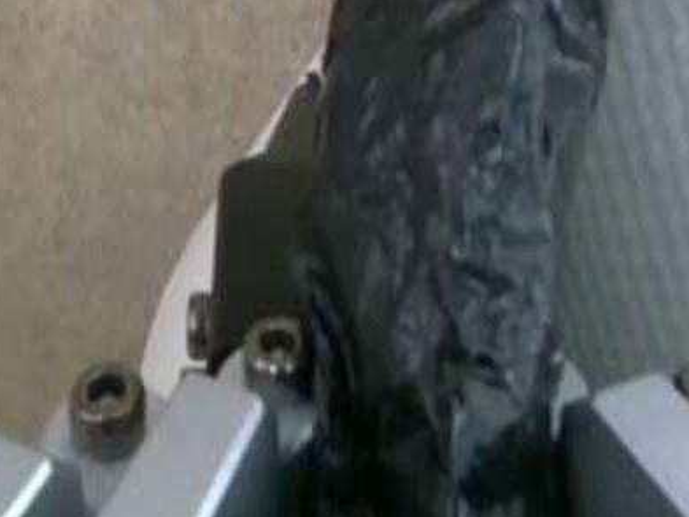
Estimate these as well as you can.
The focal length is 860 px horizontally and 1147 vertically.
Prompt: I'm wondering how far the spot at (144, 510) is from the spot at (135, 20). (Unit: cm) Number only.
Response: 42.1

Prompt: Is the spot at (593, 447) or the spot at (62, 351) the nearer one?
Response: spot at (593, 447)

Prompt: Between the spot at (135, 20) and the spot at (376, 491), what's closest to the camera?
Response: spot at (376, 491)

